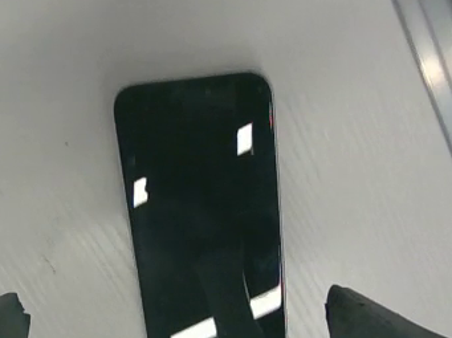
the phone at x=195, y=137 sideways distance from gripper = Right 0.3 inches
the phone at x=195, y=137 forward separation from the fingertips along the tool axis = 4.0 inches
